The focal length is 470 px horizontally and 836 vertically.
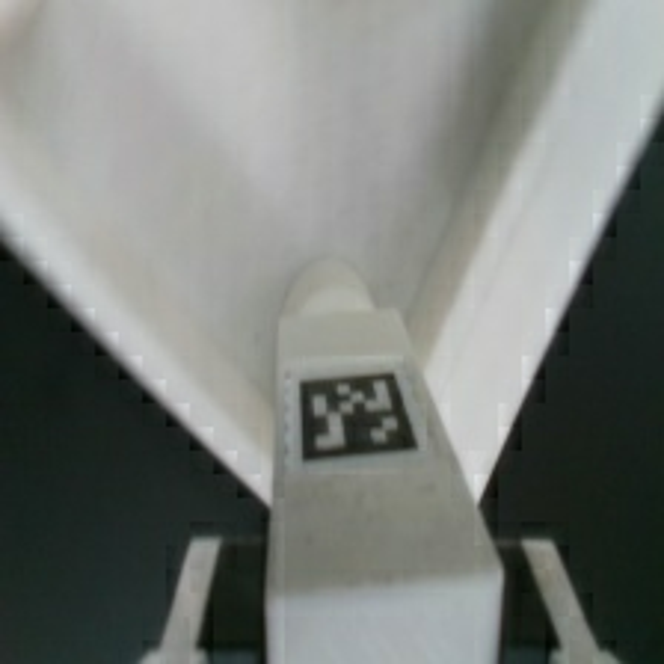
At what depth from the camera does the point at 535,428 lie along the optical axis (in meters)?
0.169

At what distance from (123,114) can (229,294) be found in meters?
0.043

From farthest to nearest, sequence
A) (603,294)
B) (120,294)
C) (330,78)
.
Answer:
(603,294) → (330,78) → (120,294)

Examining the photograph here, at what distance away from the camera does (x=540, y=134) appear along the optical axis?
0.413 feet

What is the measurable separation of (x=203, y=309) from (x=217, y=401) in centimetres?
2.6

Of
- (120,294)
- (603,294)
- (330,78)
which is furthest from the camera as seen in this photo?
(603,294)

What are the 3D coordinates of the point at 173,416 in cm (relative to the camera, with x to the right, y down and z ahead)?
(-5.3, 1.6, 15.3)

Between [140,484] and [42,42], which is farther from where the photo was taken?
[140,484]

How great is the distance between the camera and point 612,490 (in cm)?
17.7

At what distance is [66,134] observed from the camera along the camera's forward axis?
0.137 meters

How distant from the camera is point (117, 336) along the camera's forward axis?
12.2cm

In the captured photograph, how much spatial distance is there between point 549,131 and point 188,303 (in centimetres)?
10.9

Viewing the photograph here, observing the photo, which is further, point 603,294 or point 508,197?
point 603,294

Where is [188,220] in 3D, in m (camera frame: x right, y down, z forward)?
(-0.046, -0.018, 0.145)

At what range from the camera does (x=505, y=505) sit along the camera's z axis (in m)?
0.171

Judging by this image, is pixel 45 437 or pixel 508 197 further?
pixel 45 437

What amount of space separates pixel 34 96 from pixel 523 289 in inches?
5.59

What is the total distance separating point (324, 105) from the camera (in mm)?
145

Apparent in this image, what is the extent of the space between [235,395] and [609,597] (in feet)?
0.495

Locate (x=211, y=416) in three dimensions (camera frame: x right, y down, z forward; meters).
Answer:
(-0.034, 0.014, 0.127)

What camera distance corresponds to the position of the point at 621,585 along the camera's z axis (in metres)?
0.183

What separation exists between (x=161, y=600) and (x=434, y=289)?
0.358ft

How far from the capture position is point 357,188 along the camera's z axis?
0.149m
